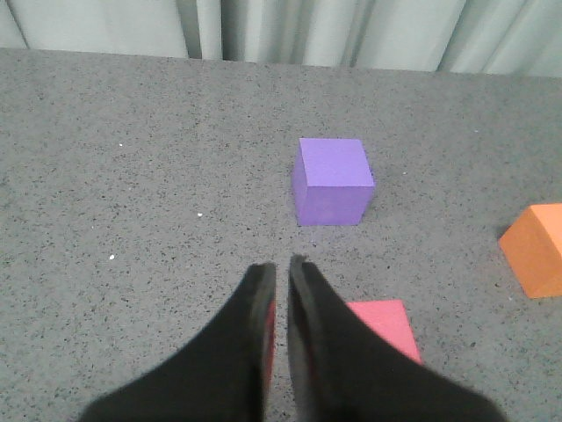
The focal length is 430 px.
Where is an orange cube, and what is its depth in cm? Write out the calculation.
Location: (531, 243)
Opposite edges: (530, 206), (530, 297)
Size in pixels = 297 - 206 = 91 px
Physical size ≈ 8.2 cm
Depth = focal length · physical size / size in pixels = 430 · 8.2 / 91 = 38.7 cm
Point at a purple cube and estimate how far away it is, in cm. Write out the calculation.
Location: (332, 178)
Opposite edges: (333, 139), (333, 224)
Size in pixels = 224 - 139 = 85 px
Physical size ≈ 8.2 cm
Depth = focal length · physical size / size in pixels = 430 · 8.2 / 85 = 41.5 cm
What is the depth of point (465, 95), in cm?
59.1
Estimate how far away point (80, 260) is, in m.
0.368
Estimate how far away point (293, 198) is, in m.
0.438
